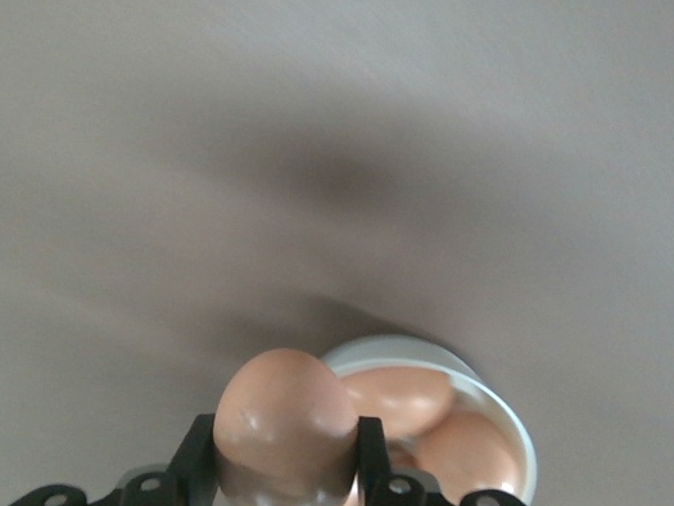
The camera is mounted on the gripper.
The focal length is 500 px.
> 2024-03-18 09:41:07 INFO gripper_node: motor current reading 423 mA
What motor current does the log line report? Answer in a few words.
423 mA
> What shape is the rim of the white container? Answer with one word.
Round
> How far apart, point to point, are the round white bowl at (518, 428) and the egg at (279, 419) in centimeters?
13.1
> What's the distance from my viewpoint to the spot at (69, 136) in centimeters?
22.7
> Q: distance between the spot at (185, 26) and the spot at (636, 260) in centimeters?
22.4
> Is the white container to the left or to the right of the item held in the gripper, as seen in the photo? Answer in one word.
Right
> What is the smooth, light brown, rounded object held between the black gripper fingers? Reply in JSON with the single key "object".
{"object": "egg"}
